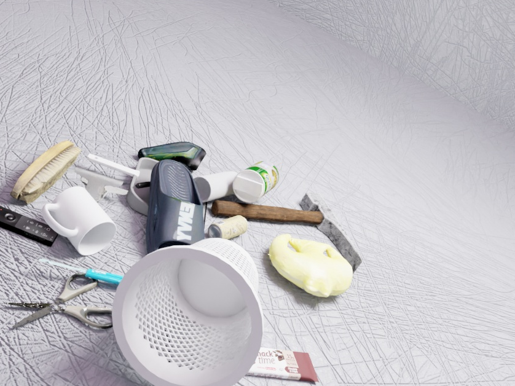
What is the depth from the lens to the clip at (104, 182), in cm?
104.0
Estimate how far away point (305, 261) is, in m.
1.034
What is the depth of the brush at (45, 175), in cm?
101.0
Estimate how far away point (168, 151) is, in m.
1.189
